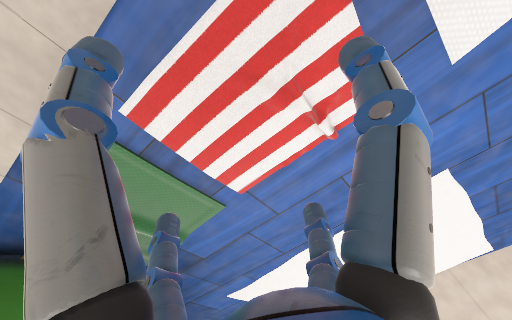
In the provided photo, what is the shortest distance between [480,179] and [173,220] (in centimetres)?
55.5

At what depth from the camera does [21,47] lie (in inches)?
31.72

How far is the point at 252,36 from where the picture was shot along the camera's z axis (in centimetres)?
21.7

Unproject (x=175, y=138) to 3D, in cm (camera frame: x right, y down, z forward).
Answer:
(-11.1, -3.0, 28.1)

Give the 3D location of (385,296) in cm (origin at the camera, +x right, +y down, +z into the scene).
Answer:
(2.4, 2.6, 3.8)

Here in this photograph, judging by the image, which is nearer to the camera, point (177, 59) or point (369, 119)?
point (369, 119)

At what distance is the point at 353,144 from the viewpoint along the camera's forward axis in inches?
12.49

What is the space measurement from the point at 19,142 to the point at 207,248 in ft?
4.190

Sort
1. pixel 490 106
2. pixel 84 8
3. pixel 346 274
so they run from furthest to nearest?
1. pixel 84 8
2. pixel 490 106
3. pixel 346 274

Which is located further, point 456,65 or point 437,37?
point 456,65

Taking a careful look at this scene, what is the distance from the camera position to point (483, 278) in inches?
65.03

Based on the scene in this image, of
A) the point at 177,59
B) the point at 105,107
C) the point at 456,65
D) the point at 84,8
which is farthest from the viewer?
the point at 84,8

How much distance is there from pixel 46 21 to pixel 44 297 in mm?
1178

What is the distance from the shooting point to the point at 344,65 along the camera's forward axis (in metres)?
0.097

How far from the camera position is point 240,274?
0.542 m

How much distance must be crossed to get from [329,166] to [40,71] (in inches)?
47.93

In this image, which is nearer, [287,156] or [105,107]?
[105,107]

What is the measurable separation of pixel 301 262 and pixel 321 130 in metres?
0.392

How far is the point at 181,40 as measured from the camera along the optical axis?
213 mm

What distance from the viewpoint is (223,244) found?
450mm

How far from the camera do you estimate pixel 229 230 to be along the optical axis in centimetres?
42.1

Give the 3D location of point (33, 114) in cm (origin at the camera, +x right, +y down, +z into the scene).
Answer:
(-105.0, -21.5, 96.4)

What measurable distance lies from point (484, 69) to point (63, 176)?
1.379 ft
